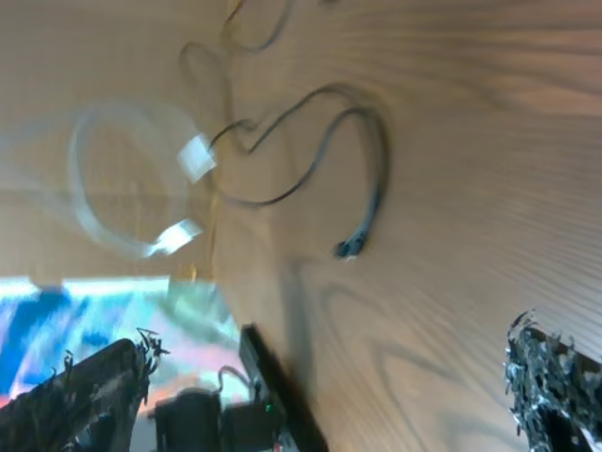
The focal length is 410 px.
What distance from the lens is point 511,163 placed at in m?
0.24

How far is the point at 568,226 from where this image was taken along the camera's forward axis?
0.21m

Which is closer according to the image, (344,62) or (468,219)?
(468,219)

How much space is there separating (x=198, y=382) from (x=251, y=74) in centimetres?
83.9

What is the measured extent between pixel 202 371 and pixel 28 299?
0.47 m

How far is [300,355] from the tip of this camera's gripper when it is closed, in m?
0.45

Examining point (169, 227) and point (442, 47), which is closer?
point (442, 47)

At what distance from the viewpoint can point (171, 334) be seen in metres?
1.07

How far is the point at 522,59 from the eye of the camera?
23.3cm

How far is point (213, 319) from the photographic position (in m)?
1.10

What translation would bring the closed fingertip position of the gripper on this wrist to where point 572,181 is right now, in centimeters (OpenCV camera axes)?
(13.8, -5.7, 11.0)

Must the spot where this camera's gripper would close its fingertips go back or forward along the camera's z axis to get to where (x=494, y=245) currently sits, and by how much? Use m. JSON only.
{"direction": "forward", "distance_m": 0.155}

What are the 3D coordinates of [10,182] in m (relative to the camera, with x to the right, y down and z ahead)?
(-0.580, -0.087, 0.826)

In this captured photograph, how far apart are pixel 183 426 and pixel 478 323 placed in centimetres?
37.3

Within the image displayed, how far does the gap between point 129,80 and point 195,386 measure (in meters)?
0.80

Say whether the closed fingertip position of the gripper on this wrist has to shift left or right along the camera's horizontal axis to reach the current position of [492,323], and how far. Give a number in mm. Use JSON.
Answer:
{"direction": "right", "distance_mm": 117}

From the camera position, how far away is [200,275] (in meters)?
1.04

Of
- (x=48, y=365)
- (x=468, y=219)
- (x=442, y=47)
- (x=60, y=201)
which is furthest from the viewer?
(x=48, y=365)

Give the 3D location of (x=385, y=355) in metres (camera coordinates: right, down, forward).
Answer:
(0.075, 0.114, 0.355)

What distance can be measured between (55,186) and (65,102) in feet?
0.57

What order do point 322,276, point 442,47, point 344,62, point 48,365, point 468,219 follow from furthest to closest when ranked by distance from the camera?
point 48,365 → point 322,276 → point 344,62 → point 442,47 → point 468,219

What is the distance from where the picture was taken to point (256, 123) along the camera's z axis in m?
0.72

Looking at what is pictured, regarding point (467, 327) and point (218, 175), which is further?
point (218, 175)

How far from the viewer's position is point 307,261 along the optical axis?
1.663 feet

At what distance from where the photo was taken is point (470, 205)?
0.878 ft

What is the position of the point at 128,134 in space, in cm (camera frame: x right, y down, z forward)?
(-36.8, -19.5, 87.9)

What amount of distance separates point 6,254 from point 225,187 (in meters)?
0.47
